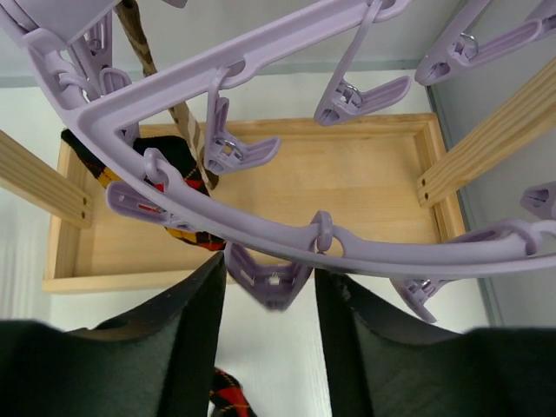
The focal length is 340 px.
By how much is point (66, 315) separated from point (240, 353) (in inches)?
9.60

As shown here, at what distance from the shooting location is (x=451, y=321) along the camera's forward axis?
485 millimetres

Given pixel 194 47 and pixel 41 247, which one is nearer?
pixel 41 247

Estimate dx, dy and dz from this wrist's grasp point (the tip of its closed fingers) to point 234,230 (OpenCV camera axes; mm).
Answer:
(-10, -14, -38)

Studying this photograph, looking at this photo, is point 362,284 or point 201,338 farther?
point 362,284

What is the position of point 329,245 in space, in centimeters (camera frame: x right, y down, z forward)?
(1.8, 1.2, 11.7)

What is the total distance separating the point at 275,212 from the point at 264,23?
29.8 cm

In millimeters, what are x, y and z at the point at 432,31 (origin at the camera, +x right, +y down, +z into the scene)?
(269, -314, 587)

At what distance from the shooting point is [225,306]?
18.75 inches

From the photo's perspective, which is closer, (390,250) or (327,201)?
(390,250)

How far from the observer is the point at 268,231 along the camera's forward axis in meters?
0.113

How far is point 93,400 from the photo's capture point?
0.154 ft

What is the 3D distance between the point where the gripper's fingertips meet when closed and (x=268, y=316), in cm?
35.0

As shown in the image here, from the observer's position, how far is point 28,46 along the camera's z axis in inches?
4.73

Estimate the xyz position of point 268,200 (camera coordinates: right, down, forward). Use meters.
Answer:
(-0.015, -0.017, 0.525)

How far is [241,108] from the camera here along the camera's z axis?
1.909 feet

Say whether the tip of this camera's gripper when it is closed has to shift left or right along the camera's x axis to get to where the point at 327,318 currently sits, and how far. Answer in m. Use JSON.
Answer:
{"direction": "right", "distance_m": 0.021}

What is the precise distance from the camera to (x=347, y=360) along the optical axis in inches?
3.41

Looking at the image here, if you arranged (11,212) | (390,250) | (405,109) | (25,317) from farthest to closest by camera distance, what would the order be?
(405,109) → (11,212) → (25,317) → (390,250)

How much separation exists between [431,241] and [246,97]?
384 mm

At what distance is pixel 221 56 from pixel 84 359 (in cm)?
11.1

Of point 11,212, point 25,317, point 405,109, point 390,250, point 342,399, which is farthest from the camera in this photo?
point 405,109

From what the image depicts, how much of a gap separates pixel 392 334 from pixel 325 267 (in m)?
0.047

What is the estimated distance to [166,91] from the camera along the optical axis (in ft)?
0.417

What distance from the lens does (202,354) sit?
0.331ft

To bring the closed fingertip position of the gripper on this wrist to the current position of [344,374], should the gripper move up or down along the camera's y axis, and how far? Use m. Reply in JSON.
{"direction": "down", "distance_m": 0.024}

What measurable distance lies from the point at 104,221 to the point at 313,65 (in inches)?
17.47
